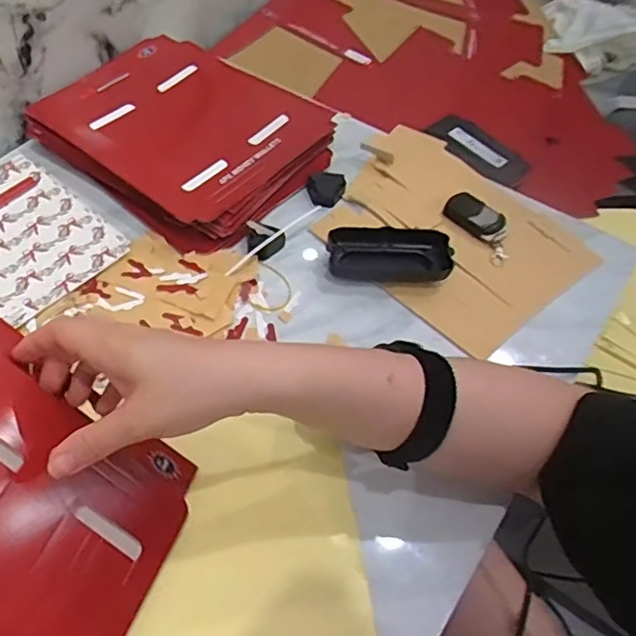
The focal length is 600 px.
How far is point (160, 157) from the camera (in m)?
0.629
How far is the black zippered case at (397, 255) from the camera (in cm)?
56.5
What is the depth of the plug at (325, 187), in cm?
62.6
